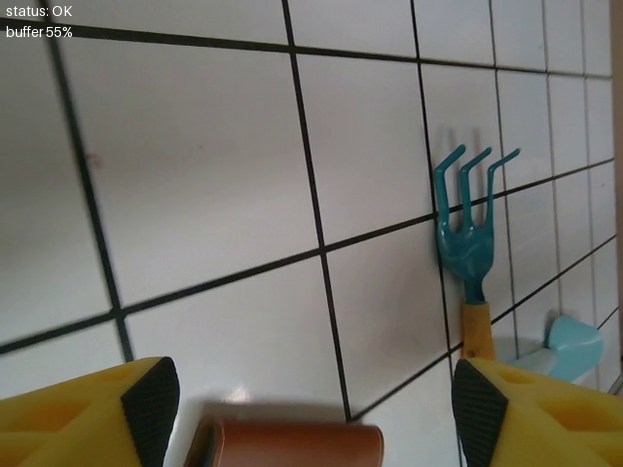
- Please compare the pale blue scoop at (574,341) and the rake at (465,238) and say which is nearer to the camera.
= rake
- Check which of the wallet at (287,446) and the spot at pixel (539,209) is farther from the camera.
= spot at pixel (539,209)
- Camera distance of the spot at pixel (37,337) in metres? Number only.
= 0.127
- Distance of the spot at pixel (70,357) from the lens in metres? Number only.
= 0.133
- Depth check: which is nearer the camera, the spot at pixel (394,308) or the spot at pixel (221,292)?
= spot at pixel (221,292)
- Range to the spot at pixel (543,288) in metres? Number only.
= 0.371
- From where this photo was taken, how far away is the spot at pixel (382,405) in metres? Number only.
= 0.232
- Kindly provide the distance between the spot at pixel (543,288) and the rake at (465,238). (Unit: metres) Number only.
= 0.164
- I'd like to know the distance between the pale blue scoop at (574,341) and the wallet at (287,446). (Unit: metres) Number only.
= 0.340
